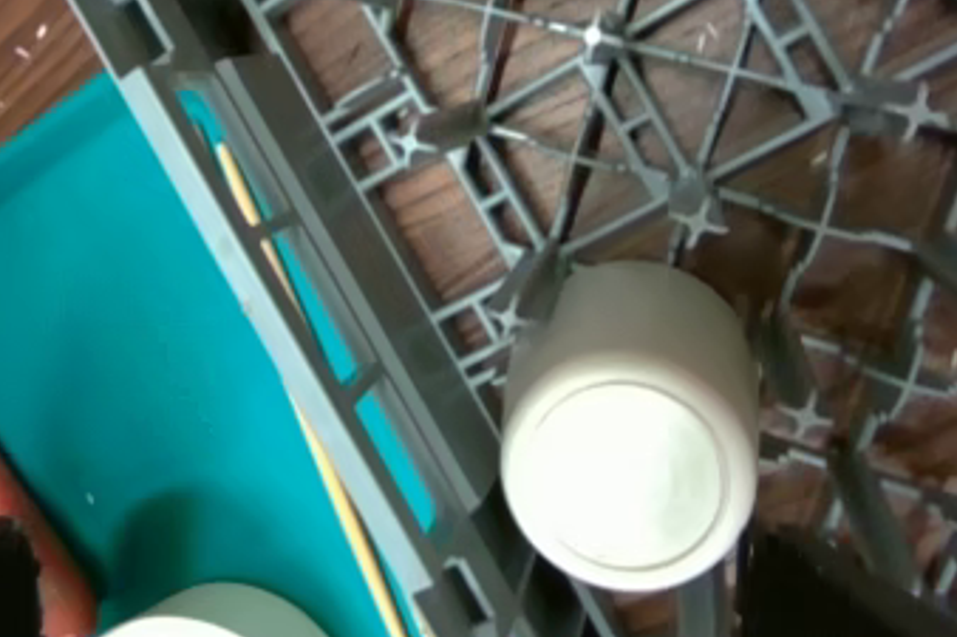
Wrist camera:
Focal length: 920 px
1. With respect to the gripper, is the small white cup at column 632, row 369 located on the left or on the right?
right
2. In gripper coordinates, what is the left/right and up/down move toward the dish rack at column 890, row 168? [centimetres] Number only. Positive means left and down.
[-15.4, 2.8]
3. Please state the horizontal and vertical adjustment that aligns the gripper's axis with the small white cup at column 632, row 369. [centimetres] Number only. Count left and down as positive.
[-5.4, 4.2]
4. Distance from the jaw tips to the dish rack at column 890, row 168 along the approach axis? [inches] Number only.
7.6
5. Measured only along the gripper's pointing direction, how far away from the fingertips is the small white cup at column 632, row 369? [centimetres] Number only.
10.3
